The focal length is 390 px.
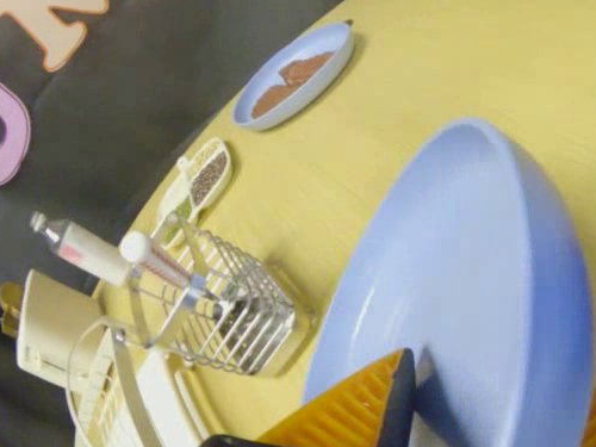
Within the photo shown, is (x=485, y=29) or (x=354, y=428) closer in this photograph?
(x=354, y=428)

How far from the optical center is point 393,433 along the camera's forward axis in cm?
9.3

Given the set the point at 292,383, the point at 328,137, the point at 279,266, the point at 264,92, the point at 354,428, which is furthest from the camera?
the point at 264,92

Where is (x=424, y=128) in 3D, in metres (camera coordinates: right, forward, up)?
(0.106, 0.314, 0.095)

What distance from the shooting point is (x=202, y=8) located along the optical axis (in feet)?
2.352

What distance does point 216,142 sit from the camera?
22.94 inches

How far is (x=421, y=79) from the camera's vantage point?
35.6 cm

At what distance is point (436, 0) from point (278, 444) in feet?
1.883

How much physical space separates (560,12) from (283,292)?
0.393 metres

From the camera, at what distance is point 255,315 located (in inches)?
10.23

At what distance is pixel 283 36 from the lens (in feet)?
2.594

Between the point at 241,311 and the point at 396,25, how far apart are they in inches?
17.86

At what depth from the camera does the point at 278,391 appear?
0.275 metres

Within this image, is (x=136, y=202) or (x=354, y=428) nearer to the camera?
(x=354, y=428)

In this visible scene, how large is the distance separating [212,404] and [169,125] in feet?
2.420

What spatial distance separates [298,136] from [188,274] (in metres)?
0.281

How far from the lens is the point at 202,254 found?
248 millimetres

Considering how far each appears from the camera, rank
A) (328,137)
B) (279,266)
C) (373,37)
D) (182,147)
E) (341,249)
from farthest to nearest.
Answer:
1. (182,147)
2. (373,37)
3. (328,137)
4. (279,266)
5. (341,249)

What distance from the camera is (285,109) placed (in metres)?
0.457

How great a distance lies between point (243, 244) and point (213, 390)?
168 millimetres

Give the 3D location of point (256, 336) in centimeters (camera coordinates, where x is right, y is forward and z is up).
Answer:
(-3.4, 26.5, -8.8)

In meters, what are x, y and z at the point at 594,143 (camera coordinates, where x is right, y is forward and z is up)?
(0.186, 0.193, 0.061)

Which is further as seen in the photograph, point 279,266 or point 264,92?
point 264,92
